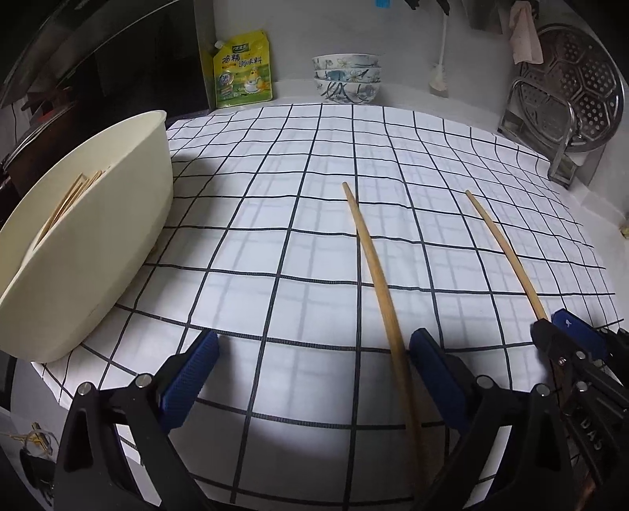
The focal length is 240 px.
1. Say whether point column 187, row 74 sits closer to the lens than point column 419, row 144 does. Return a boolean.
false
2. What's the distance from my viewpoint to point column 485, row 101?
Estimated at 35.8 centimetres.
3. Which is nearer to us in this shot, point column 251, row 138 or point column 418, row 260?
Should be point column 418, row 260.
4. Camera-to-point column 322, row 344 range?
It's roughly 11.6 centimetres from the lens.
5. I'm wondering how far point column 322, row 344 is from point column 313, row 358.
roughly 0.9 centimetres
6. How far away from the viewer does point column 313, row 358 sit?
It's roughly 11.1 centimetres from the lens.
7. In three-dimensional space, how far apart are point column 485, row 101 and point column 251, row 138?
Close to 53.5 centimetres.
